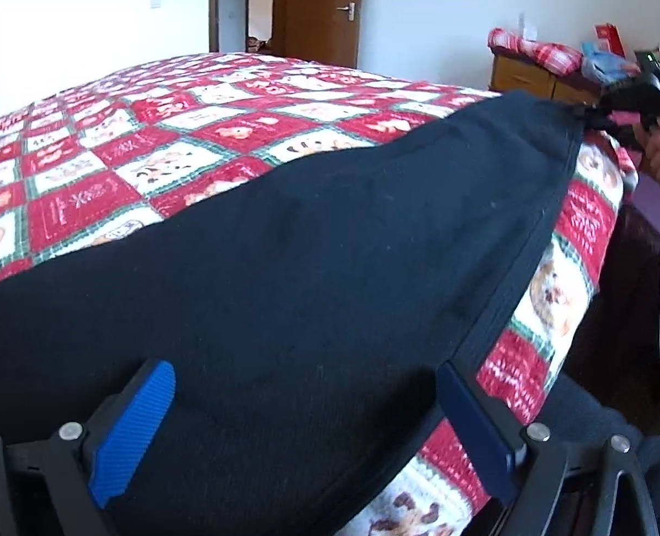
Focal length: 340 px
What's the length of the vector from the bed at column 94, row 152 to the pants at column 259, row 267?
0.292 metres
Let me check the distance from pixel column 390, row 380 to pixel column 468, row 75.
2.361 metres
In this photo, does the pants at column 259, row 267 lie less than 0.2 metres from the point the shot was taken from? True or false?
True
